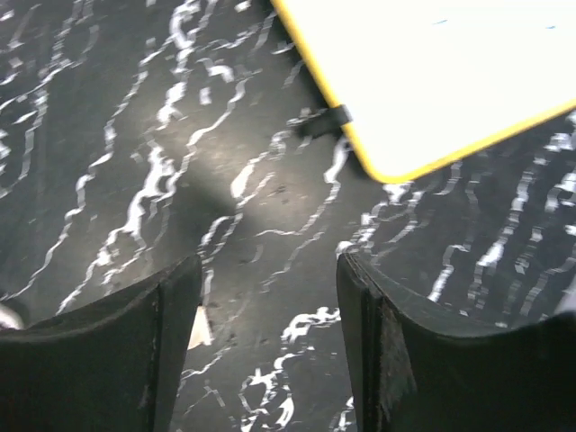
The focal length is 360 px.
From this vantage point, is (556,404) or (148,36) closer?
(556,404)

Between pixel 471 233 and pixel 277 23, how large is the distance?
0.790 feet

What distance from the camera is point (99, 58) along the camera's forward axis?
22.7 cm

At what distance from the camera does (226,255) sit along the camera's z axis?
26.5cm

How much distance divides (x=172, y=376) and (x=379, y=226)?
8.60 inches

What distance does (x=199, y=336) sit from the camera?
256 mm

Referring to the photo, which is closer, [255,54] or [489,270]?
[255,54]

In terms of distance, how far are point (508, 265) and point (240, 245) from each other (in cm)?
25.6

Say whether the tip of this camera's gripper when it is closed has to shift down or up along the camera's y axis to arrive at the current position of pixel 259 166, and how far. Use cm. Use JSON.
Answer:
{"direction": "up", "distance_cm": 5.6}

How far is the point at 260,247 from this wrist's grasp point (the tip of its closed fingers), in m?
0.122

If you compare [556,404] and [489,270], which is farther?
[489,270]

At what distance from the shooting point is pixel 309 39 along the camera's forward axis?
0.756 ft

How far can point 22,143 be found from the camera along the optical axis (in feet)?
0.728

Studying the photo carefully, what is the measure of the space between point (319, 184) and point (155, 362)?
0.661ft

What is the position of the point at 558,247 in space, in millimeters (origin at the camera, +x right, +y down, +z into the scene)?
(269, 28, 349)

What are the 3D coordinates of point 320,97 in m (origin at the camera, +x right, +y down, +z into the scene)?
(0.024, -0.092, 0.268)

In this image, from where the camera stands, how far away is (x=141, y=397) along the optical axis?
0.284ft

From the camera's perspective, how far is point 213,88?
0.247 meters

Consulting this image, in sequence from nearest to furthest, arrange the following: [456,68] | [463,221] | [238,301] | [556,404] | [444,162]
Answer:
[556,404] < [456,68] < [444,162] < [238,301] < [463,221]

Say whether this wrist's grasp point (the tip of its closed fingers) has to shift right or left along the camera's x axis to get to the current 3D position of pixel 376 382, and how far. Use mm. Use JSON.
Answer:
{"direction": "right", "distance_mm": 33}

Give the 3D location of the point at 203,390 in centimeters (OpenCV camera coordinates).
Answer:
(-6.6, 13.3, 27.4)

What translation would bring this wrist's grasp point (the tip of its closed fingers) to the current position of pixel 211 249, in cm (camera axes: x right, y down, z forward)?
(-4.9, 0.6, 11.2)

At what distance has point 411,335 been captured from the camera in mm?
73

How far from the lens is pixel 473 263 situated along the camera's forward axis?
32.4cm

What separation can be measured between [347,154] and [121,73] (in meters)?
0.170

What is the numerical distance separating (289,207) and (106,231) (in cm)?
13.0

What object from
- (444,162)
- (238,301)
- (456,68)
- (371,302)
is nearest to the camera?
(371,302)
